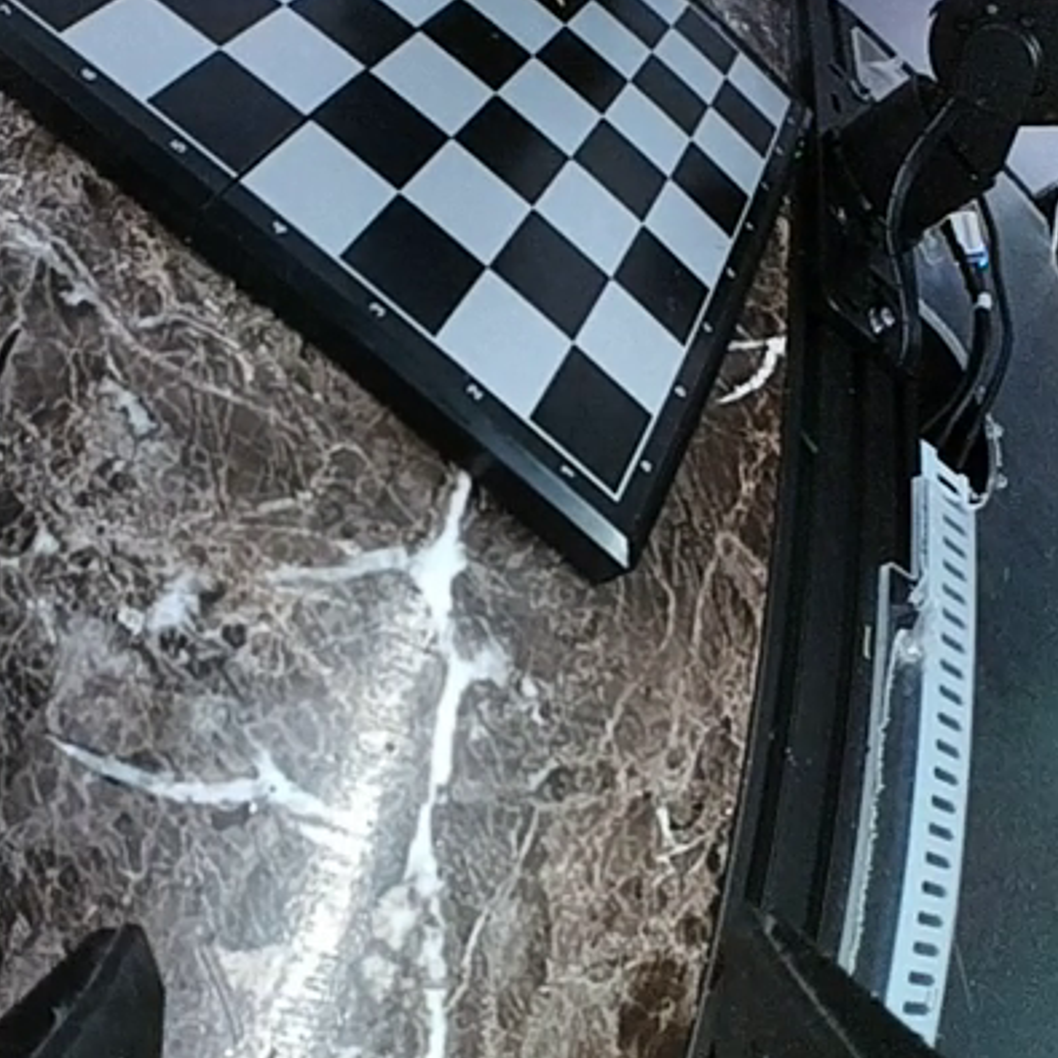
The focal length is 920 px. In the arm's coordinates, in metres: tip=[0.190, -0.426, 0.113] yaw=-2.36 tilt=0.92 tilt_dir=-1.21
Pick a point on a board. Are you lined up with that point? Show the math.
Board: pixel (379, 68)
Going straight down, the gripper lands at: (211, 913)
Offset right in the picture ~ 0.026 m
Offset up in the picture ~ 0.226 m
Picture right, in the arm's axes = (cos(yaw), sin(yaw)) = (cos(-2.36), sin(-2.36)) = (-0.710, -0.704)
Picture up, in the arm's axes = (-sin(yaw), cos(yaw)) = (0.704, -0.710)
Move = offset right * picture right + offset up * picture up = 0.026 * (-0.710, -0.704) + 0.226 * (0.704, -0.710) = (0.141, -0.179) m
Goal = tip + move = (0.190, -0.426) + (0.141, -0.179) = (0.331, -0.605) m
Length of the move = sqrt(0.141**2 + (-0.179)**2) = 0.228 m
Lined up (within 0.02 m)? 0.228 >= 0.02, so no
